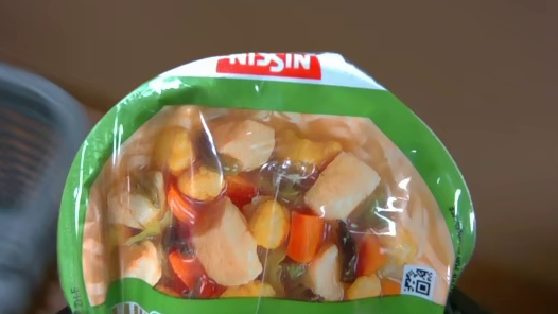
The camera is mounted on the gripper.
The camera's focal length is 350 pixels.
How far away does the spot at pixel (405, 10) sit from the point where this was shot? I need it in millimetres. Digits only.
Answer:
426
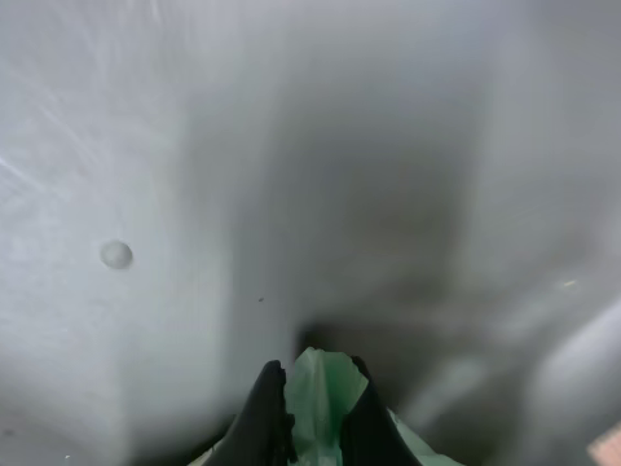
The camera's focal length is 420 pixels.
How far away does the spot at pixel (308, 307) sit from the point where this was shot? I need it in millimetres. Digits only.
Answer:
100
